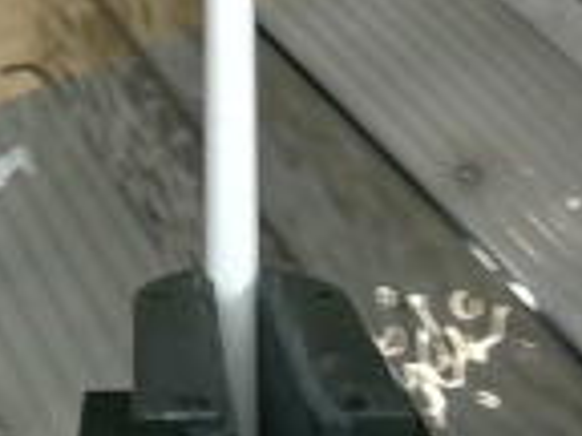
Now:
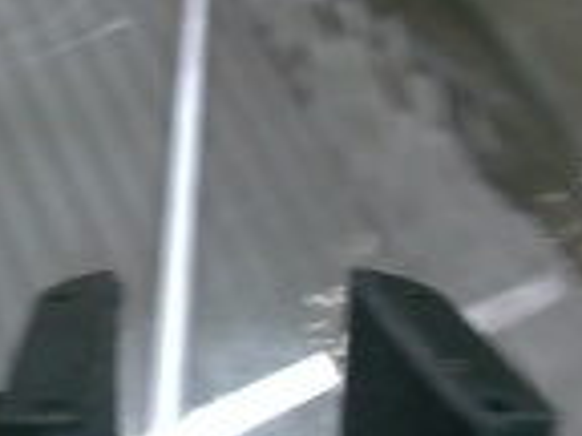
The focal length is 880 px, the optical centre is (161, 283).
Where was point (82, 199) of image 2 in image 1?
out of view
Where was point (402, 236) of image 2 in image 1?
hidden
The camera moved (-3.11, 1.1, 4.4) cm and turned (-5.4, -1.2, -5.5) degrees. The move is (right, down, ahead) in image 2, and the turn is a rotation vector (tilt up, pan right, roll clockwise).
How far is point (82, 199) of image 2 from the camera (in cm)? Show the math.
Match in image 1: out of view, so can't triangulate
Depth by eye ≈ 22.7 cm
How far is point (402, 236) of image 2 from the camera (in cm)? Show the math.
Match in image 1: hidden, so can't triangulate
Depth by eye ≈ 23.0 cm
